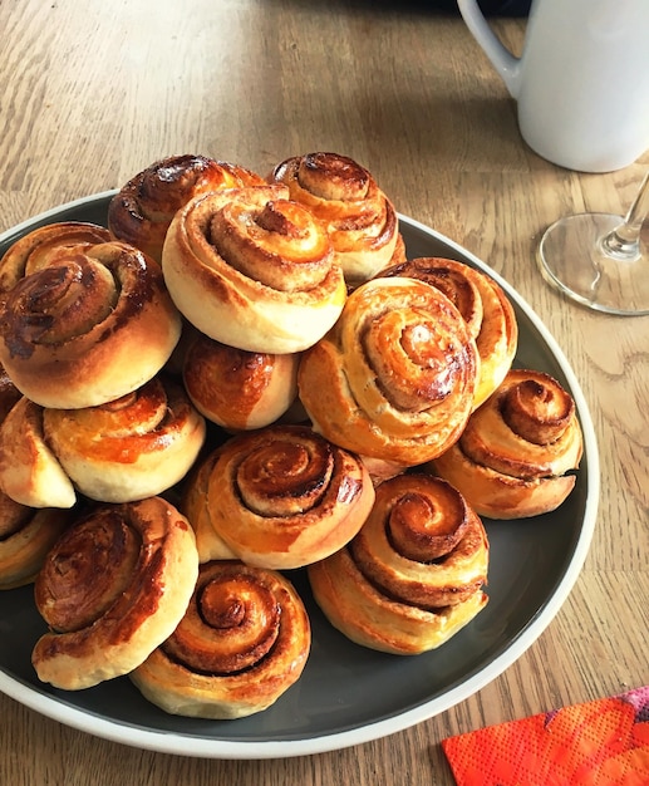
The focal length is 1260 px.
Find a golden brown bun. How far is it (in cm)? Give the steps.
Position in the image: (281, 497)
Opposite edges: (193, 501), (373, 492)
Apparent span = sqrt((373 - 193)^2 + (501 - 492)^2) = 180 px
Physical span ≈ 8.2 cm
Depth = focal length * physical span / apparent span = 1260 * 8.2 / 180 = 57.4 cm
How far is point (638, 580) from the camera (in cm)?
69.4
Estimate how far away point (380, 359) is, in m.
0.57
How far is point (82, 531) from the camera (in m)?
0.57
